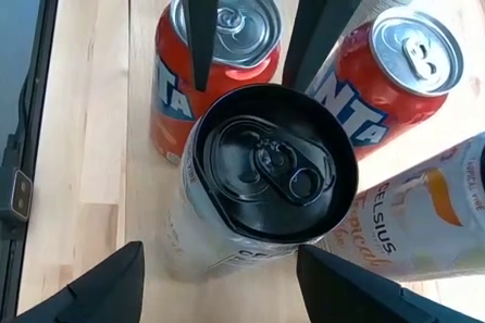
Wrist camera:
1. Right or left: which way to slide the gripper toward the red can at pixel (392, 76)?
Right.
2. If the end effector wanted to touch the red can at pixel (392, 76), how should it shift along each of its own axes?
Right: 8.7 centimeters, then up: 5.0 centimeters, then forward: 9.0 centimeters.
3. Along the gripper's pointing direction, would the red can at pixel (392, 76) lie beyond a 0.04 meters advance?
Yep.
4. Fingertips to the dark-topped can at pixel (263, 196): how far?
2.1 centimeters.
